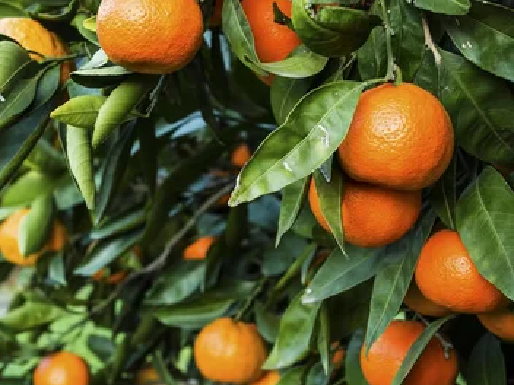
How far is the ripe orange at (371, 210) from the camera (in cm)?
60.2
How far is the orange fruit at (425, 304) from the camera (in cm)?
72.1
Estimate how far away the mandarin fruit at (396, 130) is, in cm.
55.7
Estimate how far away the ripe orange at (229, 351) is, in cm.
106.4
